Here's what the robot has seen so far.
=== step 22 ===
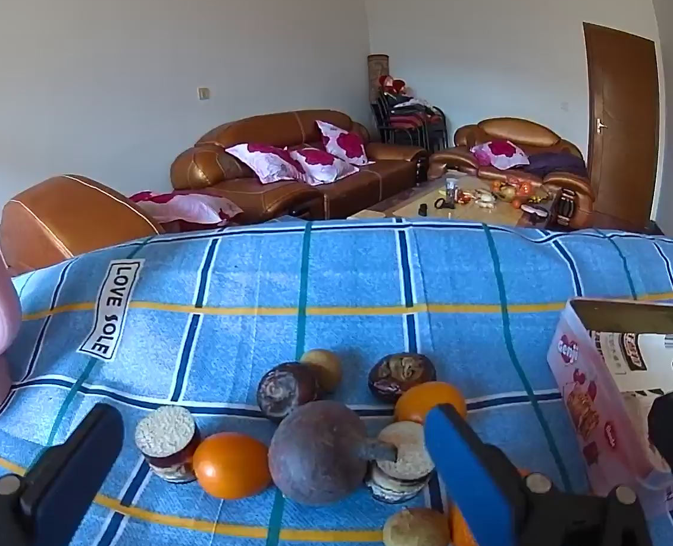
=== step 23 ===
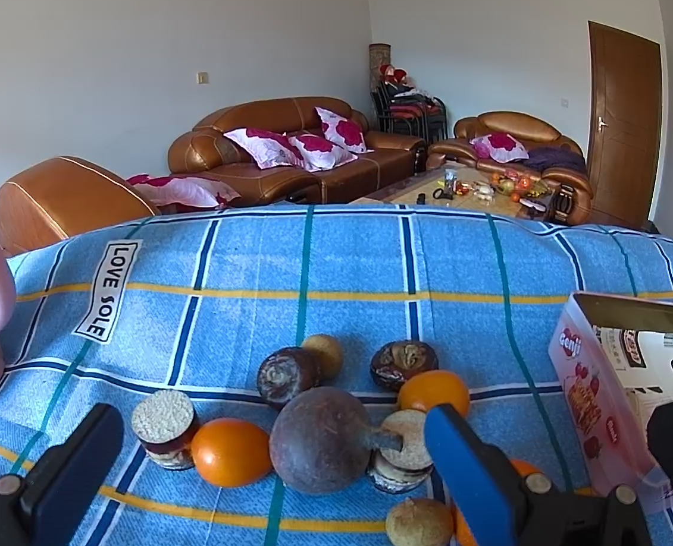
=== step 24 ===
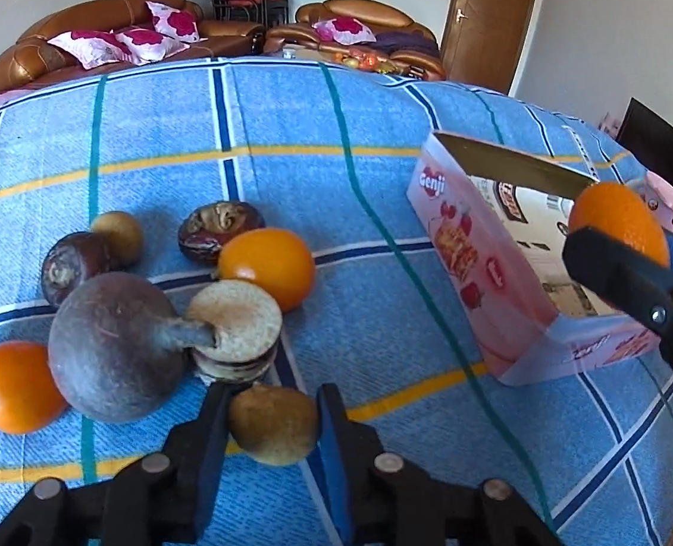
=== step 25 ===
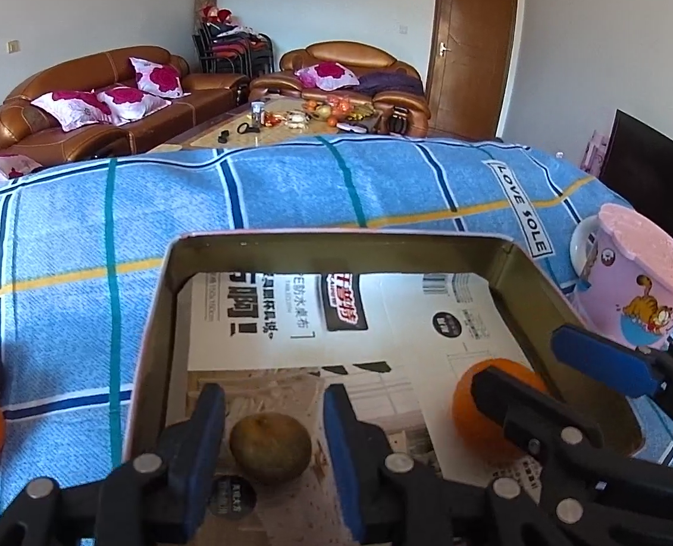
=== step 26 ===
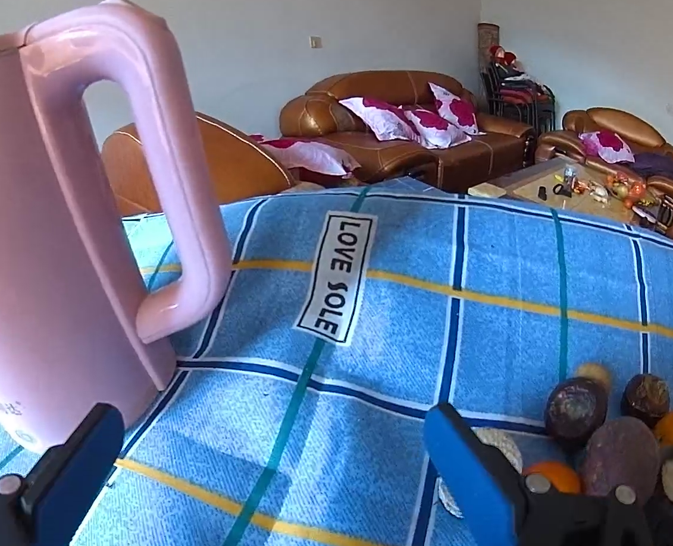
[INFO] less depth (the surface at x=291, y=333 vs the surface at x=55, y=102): the surface at x=55, y=102
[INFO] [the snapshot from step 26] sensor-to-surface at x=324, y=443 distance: 15.9 cm
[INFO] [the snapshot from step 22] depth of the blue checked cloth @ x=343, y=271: 27.9 cm
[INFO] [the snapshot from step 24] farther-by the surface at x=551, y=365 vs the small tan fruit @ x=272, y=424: 4.5 cm
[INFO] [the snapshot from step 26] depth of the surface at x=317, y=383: 19.2 cm
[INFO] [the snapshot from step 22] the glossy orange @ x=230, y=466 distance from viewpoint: 14.4 cm
